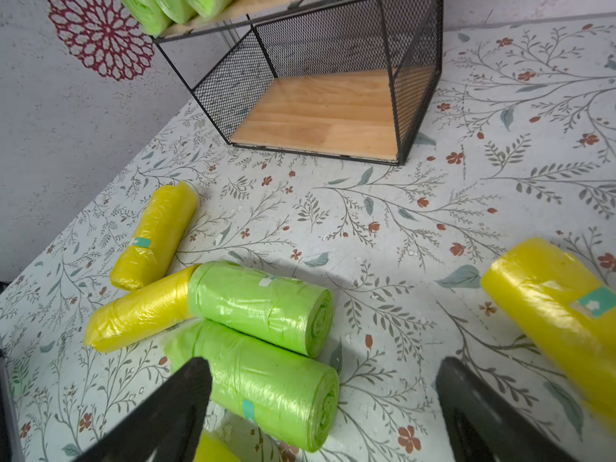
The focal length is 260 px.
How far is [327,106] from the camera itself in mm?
373

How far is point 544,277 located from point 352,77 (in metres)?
0.347

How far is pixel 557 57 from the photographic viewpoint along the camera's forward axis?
0.273 m

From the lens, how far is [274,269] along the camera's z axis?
28.6cm

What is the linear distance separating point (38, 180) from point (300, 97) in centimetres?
56.1

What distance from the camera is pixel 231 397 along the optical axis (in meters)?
0.188

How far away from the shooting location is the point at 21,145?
52.2 cm

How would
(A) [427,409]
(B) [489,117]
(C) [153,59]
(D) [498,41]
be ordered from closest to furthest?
(A) [427,409] < (B) [489,117] < (D) [498,41] < (C) [153,59]

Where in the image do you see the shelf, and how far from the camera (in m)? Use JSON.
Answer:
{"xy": [316, 116], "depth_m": 0.371}

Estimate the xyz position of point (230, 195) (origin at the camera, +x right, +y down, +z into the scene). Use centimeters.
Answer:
(-11.2, -4.9, 38.4)

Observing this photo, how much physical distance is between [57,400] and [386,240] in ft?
1.334

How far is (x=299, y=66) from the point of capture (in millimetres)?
493

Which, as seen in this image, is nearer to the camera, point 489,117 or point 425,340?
point 425,340

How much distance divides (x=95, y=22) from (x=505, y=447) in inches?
31.78

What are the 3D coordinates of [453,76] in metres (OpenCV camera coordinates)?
(0.191, -0.188, 0.323)

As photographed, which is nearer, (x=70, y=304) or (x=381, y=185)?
(x=381, y=185)

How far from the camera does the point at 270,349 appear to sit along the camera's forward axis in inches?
7.88

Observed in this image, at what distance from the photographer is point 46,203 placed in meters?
0.574
